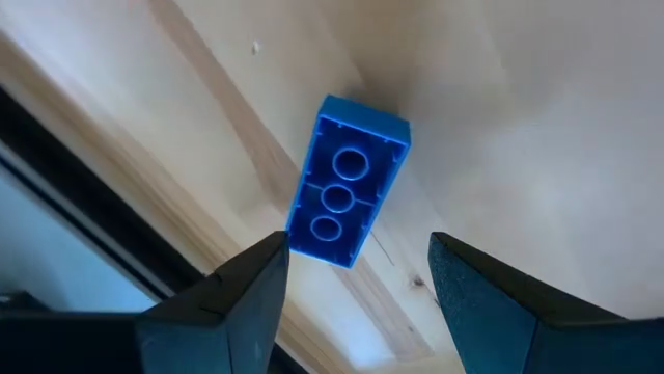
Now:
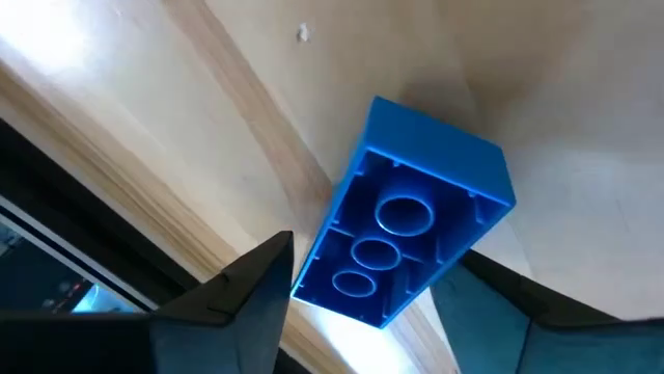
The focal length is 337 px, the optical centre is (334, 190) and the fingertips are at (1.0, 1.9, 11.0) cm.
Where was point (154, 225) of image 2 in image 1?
[158, 214]
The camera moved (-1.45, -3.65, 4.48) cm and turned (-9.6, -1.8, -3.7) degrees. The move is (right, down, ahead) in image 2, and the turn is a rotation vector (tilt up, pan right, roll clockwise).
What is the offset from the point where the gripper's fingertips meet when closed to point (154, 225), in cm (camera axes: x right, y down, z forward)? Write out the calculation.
Same point in image 1: (158, 214)
Lens distortion: small
Without the rotation = (158, 214) rotated by (9.6, 1.8, 3.7) degrees = (171, 147)
Disparity in y = 147 - 225 = -78 px
Pixels from centre = 147 - 190 = -43 px
Depth = (focal length × move down - pixels from centre × move ahead) / disparity = (337 × (-3.65) - (-43) × 4.48) / (-78) = (-1230.05 - (-192.64)) / (-78) = -1037.41 / (-78) = 13.3 cm
Right of the camera = (x - centre x) × depth / focal length = (154 - 334) × 13.3 / 337 = -7.1 cm
Down from the camera = (y - centre y) × depth / focal length = (225 - 190) × 13.3 / 337 = 1.4 cm
From the fingertips = (right, down, depth) - fingertips = (-7.1, 1.4, 13.3) - (1.0, 1.9, 11.0) = (-8.1, -0.5, 2.3) cm
Between the fingers? no
